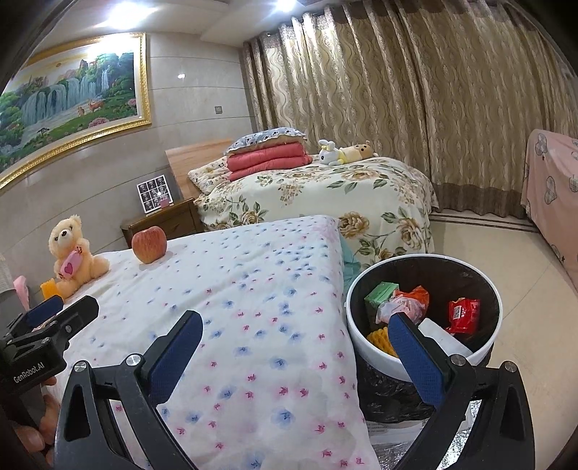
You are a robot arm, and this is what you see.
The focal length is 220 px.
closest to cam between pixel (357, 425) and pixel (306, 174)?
Pixel (357, 425) is in front.

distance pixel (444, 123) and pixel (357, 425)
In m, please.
Roughly 2.04 m.

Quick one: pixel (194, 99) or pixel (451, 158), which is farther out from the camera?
Pixel (194, 99) is farther.

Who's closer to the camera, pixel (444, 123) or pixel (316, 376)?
It looks like pixel (316, 376) is nearer.

